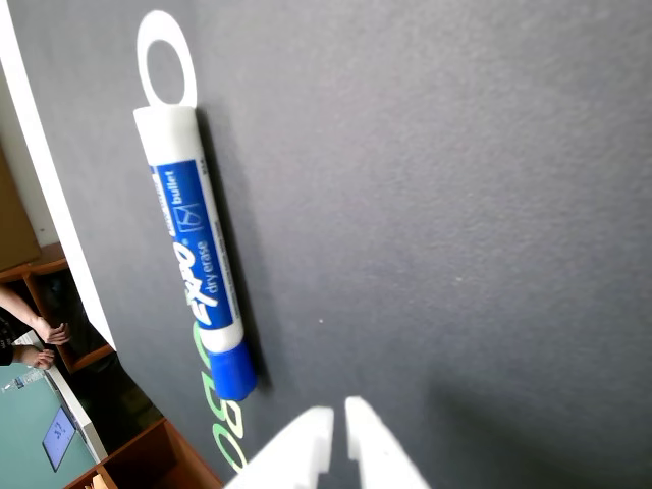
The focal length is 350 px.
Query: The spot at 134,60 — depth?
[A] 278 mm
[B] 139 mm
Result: B
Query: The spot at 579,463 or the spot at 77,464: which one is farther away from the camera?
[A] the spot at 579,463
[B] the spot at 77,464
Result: B
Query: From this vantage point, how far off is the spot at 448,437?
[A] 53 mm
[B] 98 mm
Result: B
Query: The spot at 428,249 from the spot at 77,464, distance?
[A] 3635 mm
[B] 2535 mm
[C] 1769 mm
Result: B
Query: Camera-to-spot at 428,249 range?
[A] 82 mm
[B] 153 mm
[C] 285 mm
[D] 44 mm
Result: A
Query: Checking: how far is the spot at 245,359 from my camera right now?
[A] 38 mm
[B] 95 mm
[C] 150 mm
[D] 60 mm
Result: C
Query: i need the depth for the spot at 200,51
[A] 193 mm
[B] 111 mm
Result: B
